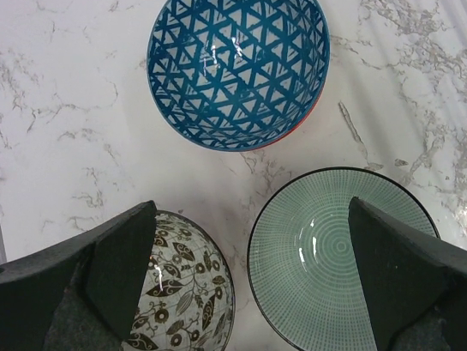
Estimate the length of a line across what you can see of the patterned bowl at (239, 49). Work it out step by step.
Physical span ≈ 11.7 cm
Edges: (147, 55), (328, 55)
Span in the image = 328 - 147 = 181 px
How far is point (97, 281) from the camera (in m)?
0.10
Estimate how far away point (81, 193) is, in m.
0.31
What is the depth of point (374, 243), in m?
0.12
